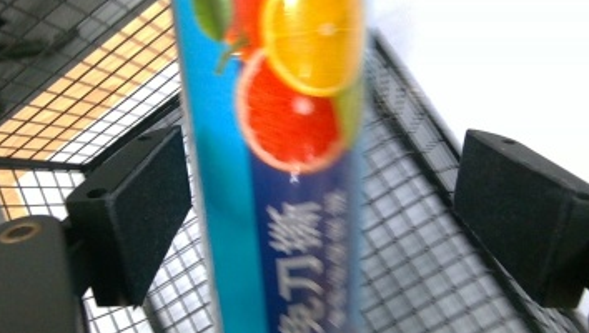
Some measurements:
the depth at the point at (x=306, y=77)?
I'd say 9.2 cm.
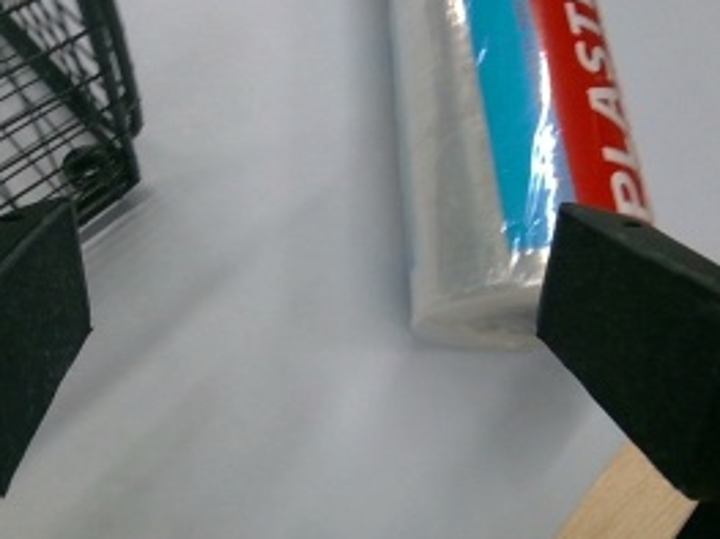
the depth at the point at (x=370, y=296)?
I'd say 18.2 cm.
